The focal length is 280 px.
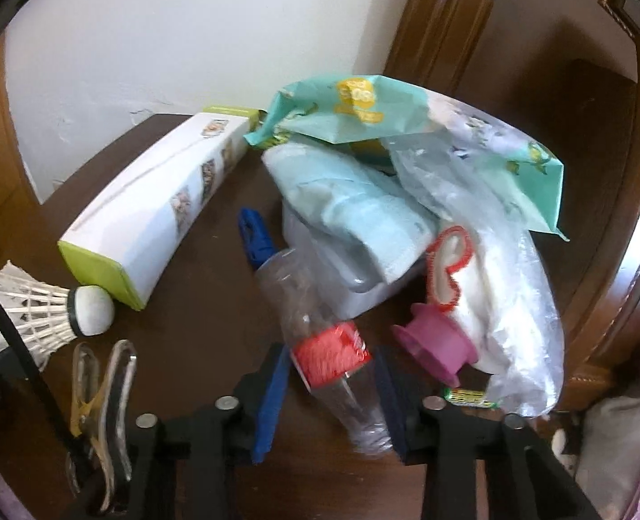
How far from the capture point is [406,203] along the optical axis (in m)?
0.139

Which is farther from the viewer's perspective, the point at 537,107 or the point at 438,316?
the point at 537,107

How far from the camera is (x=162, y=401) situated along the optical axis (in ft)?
0.339

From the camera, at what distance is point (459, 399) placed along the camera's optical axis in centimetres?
11.8

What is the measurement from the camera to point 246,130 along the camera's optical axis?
21.1 centimetres

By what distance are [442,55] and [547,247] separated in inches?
7.13

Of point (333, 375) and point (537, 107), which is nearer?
point (333, 375)

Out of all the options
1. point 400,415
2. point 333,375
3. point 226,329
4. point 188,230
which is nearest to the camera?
point 400,415

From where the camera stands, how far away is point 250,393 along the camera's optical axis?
0.080 meters

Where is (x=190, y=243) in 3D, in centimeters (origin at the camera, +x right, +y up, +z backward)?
(-8.3, 1.2, -16.4)

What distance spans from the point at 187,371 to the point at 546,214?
194 mm

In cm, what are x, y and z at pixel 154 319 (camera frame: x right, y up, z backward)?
(-9.0, -3.0, -12.9)

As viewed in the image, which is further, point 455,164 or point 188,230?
point 188,230

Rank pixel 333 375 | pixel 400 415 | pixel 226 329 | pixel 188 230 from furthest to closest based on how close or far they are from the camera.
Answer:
pixel 188 230
pixel 226 329
pixel 333 375
pixel 400 415

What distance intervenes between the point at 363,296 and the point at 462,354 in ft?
0.182

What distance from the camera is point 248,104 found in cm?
27.9

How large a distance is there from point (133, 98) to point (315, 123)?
33.6 centimetres

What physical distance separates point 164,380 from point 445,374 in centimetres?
13.4

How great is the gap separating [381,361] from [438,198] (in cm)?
7.2

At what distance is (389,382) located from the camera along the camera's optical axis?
85 mm

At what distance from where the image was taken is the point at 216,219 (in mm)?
181

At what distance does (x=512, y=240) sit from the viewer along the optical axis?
103 mm

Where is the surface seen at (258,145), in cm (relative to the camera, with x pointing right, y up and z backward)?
(-4.1, 7.6, -16.9)
